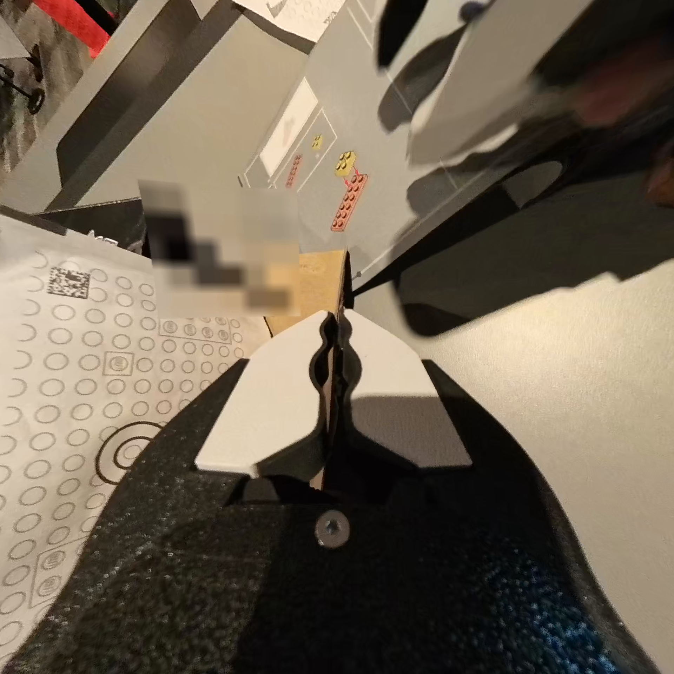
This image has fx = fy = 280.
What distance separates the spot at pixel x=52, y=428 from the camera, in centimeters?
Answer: 10cm
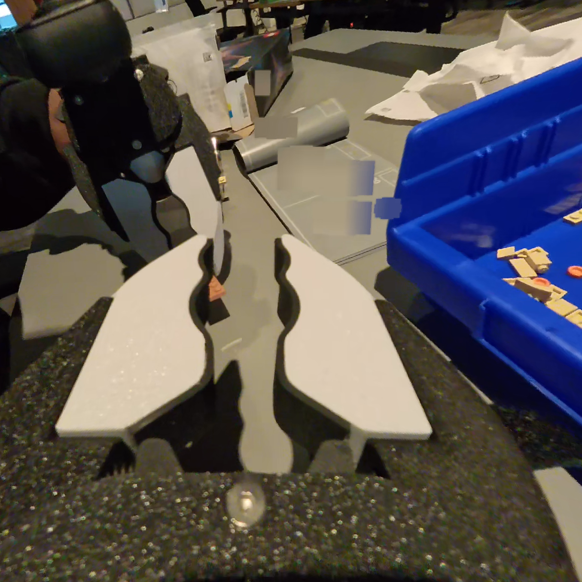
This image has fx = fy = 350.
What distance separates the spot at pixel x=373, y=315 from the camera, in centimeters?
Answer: 9cm
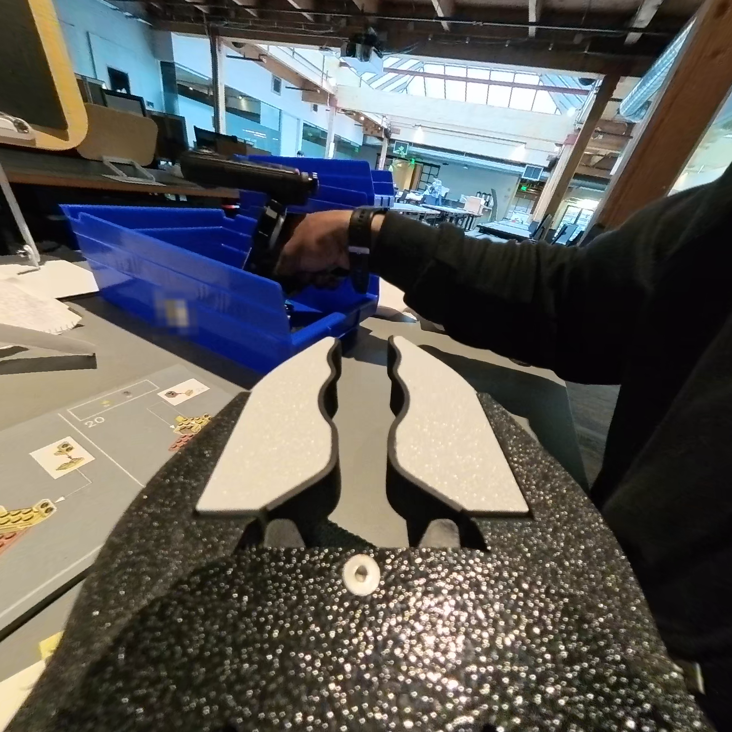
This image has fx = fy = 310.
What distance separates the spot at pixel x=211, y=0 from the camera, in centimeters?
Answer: 493cm
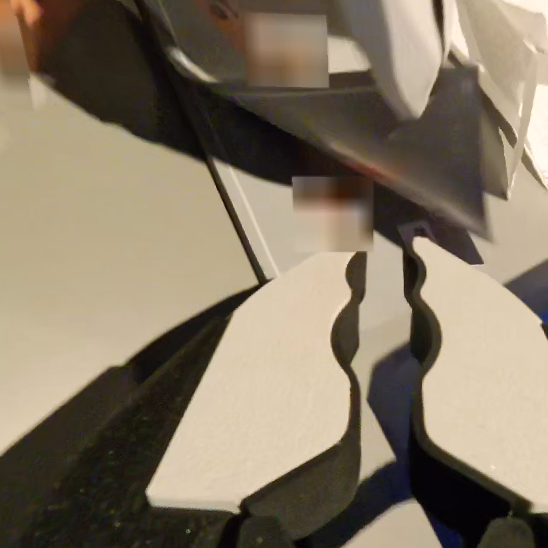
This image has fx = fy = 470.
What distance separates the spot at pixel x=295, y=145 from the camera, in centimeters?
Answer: 21cm
